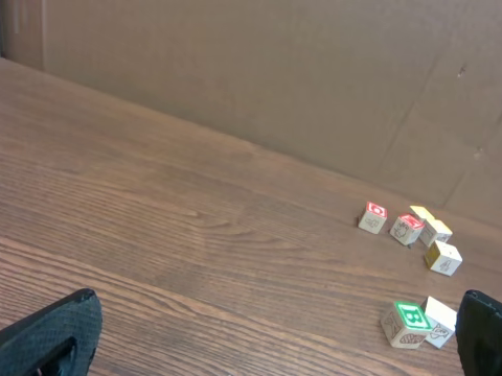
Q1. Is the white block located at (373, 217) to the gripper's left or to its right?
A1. right

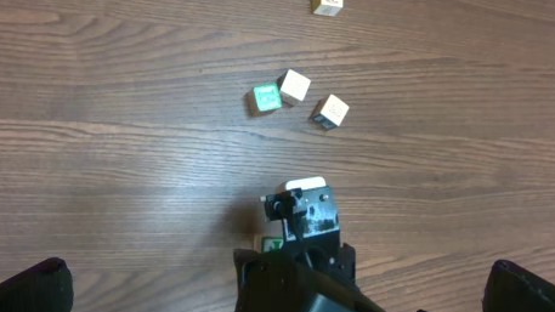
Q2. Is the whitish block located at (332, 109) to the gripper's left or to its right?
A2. right

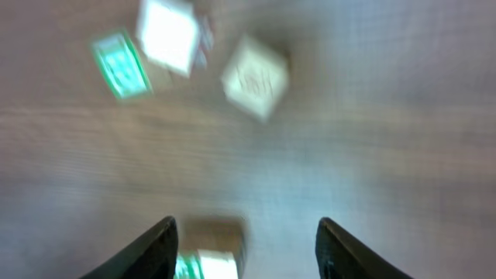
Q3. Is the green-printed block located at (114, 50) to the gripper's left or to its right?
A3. left

